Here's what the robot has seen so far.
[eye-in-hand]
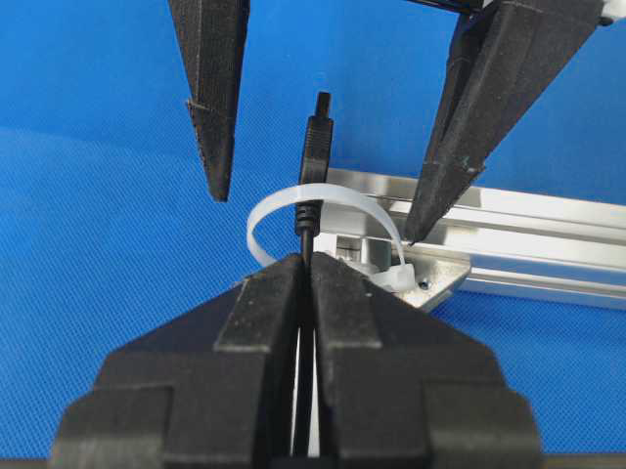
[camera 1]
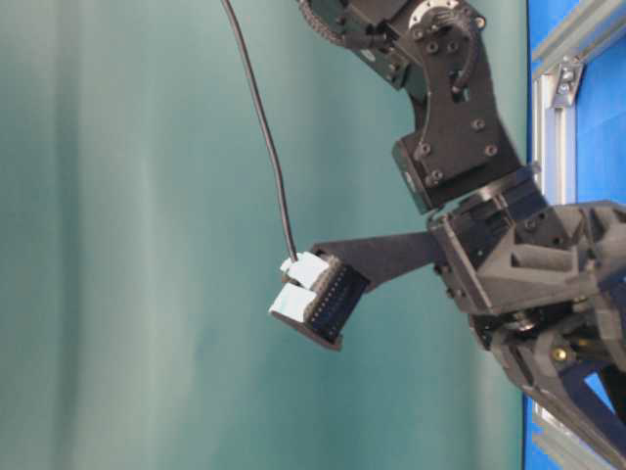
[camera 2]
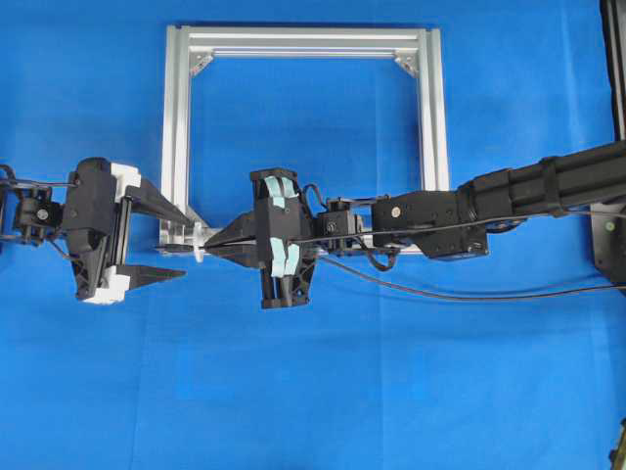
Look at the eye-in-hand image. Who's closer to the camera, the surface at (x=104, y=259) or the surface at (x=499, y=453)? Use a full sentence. Of the surface at (x=104, y=259) and the surface at (x=499, y=453), nearest the camera position is the surface at (x=499, y=453).
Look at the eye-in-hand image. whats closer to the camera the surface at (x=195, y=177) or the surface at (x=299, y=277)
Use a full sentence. Comparing the surface at (x=195, y=177) and the surface at (x=299, y=277), the smaller distance from the camera belongs to the surface at (x=299, y=277).
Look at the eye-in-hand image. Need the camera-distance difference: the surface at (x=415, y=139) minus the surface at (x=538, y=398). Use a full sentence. Along the viewing axis, the surface at (x=415, y=139) lies beyond the surface at (x=538, y=398) by 5.7 centimetres.
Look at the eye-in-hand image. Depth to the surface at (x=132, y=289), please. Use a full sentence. The depth of the surface at (x=132, y=289) is 22.5 centimetres.
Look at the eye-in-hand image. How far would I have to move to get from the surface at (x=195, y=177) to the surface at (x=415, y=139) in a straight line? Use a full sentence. Going straight from the surface at (x=195, y=177) to the surface at (x=415, y=139) covers 9.6 centimetres.
